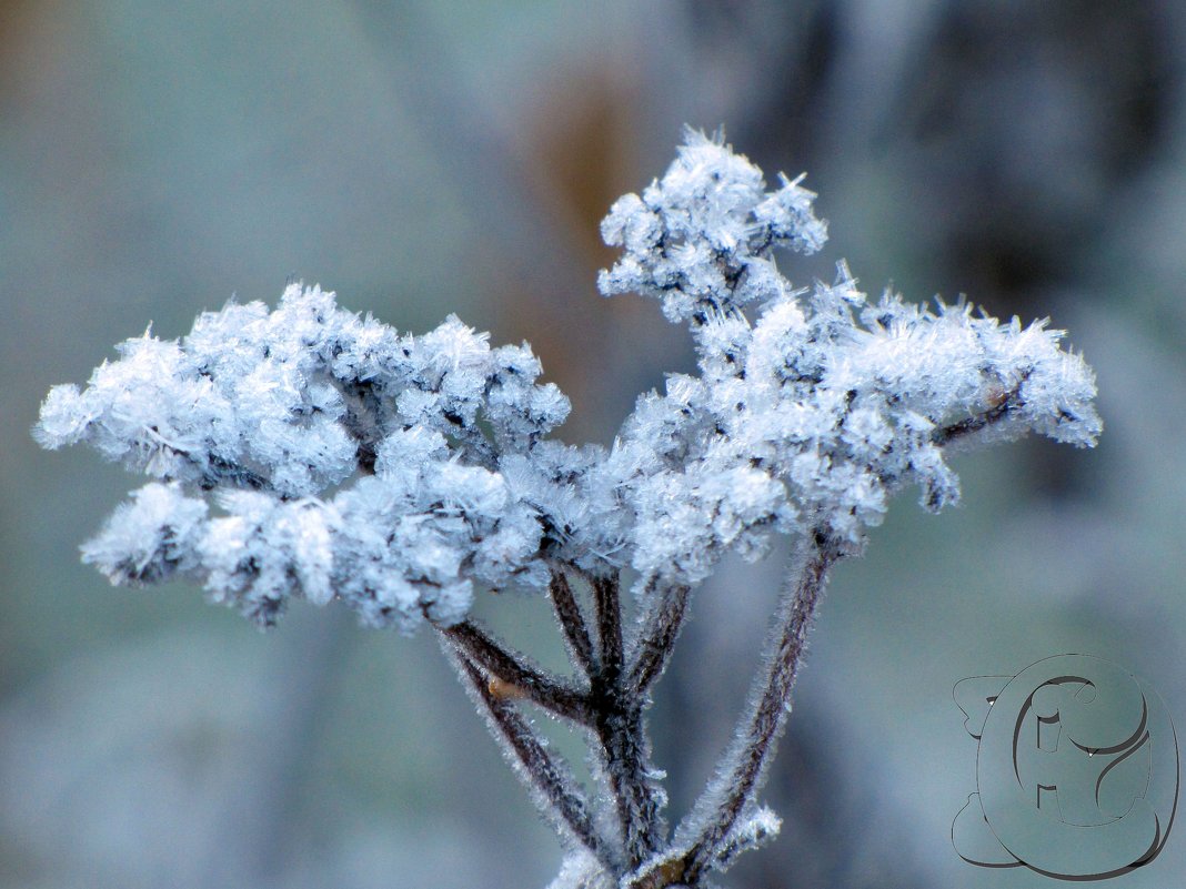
In this picture, how far from the camera is the branching stalk at (530, 756)? Use mm. Reply in plain English.
95 mm or so.
What distance separates the spot at pixel (700, 264) from the camera? Use mm. Reply in plain English.
The camera is 93 mm from the spot at pixel (700, 264).
distance camera the spot at pixel (912, 414)
Use mm. Reply in plain English.
84 mm.
Looking at this photo, what's the depth of the spot at pixel (650, 432)? Use mm. Reply in plain English.
Estimated at 91 mm.
How much distance separates the camera from the spot at pixel (826, 374)? Use mm. Reply in plain English.
85 mm from the camera.
